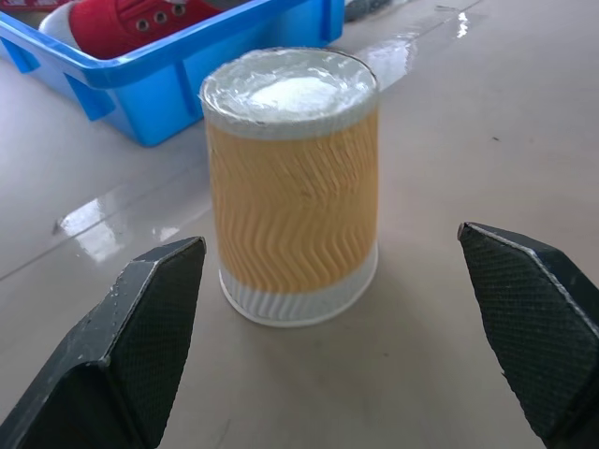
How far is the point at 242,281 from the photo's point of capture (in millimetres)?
154

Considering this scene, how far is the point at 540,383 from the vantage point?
0.223 feet

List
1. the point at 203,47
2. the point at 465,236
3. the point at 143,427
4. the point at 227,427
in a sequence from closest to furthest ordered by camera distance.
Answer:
1. the point at 143,427
2. the point at 465,236
3. the point at 227,427
4. the point at 203,47

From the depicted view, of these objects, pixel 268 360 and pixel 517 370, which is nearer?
pixel 517 370

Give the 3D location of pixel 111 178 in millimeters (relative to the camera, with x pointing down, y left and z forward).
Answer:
(-30, 120, 234)

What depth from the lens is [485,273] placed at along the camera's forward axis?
0.09 metres

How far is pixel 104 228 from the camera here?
0.663 feet

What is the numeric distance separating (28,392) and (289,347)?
0.332ft

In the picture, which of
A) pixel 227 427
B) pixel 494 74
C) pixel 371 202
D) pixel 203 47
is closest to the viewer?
pixel 227 427

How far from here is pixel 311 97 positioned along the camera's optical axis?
0.12m

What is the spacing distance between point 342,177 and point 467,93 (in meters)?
0.21

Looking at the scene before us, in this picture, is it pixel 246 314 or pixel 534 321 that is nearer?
pixel 534 321

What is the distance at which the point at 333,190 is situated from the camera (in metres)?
0.13

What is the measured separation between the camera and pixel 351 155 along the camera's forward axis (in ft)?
0.41

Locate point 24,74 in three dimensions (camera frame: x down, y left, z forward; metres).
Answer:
(-0.142, 0.258, 0.342)

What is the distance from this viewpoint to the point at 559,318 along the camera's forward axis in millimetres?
64

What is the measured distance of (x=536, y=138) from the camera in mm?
233

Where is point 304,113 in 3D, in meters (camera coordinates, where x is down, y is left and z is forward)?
(-0.034, -0.001, 0.111)

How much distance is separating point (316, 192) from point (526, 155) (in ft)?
0.54

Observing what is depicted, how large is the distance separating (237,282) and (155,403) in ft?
0.29

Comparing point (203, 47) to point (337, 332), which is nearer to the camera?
point (337, 332)

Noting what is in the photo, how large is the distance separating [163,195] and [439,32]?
32.1 centimetres
